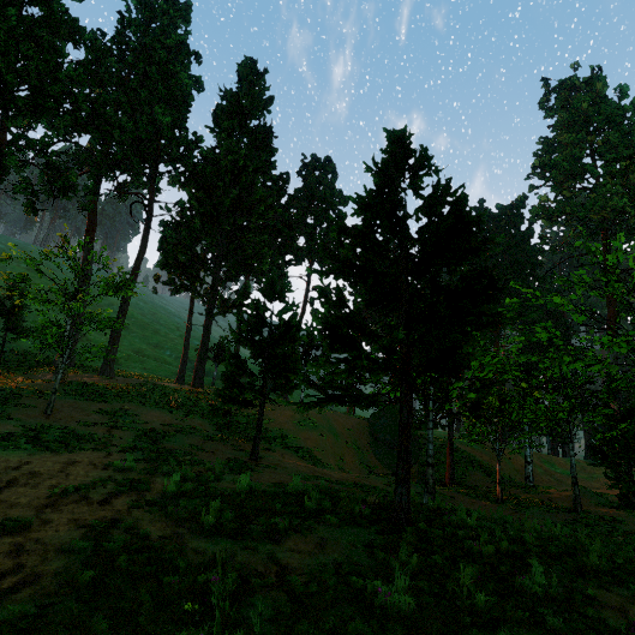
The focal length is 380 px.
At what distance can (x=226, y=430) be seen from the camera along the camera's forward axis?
2207cm

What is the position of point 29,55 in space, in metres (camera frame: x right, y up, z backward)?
(-15.54, 14.12, -20.36)

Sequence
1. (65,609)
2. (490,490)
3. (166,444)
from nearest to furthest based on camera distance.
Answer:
(65,609) → (166,444) → (490,490)

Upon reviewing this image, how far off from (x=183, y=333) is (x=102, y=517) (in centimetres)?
6308

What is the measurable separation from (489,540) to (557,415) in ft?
40.4

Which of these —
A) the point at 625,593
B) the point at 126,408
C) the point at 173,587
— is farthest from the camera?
the point at 126,408

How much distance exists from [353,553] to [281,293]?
14048 millimetres

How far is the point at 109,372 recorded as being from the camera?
28511mm

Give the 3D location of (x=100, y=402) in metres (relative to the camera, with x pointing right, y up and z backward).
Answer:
(-11.82, -4.61, -20.85)

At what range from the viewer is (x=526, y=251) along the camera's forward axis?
54871 mm

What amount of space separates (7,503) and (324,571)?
6.78 meters

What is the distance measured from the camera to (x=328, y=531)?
22.8ft

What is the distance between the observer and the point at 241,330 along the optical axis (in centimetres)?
1942

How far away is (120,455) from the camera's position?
1377 centimetres

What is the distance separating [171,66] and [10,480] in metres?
31.4

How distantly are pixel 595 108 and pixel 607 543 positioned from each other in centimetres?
5890

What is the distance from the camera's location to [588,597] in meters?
6.01

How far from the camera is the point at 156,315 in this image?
6994cm

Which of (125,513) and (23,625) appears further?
(125,513)

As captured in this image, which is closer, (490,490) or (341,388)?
(341,388)

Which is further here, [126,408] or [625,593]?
[126,408]

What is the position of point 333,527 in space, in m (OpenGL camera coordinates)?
(0.28, -3.87, -7.15)

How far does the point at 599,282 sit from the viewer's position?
63.5 m
